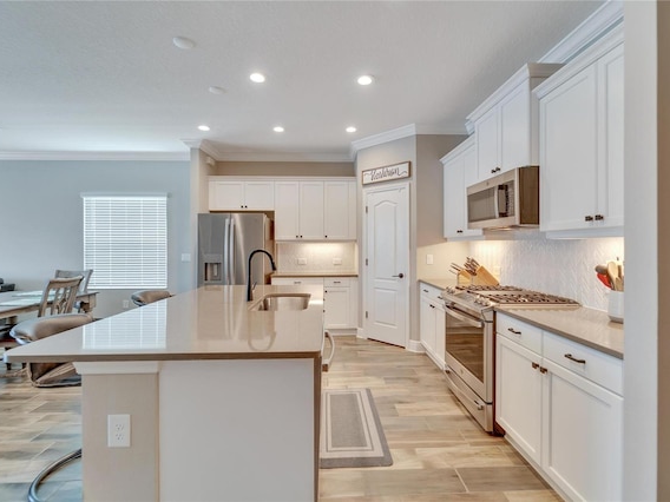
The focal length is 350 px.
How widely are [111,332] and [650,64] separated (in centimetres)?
214

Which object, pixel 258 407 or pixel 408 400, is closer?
pixel 258 407

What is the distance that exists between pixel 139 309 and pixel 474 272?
9.34 ft

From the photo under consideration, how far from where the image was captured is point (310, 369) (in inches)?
53.3

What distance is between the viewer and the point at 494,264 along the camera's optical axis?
11.8ft

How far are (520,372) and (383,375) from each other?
5.43 feet

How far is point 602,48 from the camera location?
5.65 ft

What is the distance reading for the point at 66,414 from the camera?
269cm

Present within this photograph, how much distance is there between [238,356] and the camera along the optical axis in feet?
3.92

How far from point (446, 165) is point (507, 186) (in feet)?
5.81

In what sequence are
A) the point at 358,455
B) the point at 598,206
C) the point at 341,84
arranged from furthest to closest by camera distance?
the point at 341,84 → the point at 358,455 → the point at 598,206

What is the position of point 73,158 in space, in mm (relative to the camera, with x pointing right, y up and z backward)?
(-4084, 1448, -5578)

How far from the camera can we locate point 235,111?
3.77 metres

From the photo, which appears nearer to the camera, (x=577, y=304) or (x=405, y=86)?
(x=577, y=304)

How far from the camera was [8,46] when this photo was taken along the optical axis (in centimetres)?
255

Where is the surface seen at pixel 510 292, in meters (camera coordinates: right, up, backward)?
(1.38, -0.33, -2.74)

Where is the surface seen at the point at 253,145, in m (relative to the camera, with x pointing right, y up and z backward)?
(-1.17, 1.51, -5.05)

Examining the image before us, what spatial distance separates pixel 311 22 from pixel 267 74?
821mm

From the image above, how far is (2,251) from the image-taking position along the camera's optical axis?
18.1 feet

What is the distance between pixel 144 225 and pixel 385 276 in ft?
12.9

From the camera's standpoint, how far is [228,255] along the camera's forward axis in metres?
4.68

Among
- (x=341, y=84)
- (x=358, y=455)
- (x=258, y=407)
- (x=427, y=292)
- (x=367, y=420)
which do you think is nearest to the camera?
(x=258, y=407)
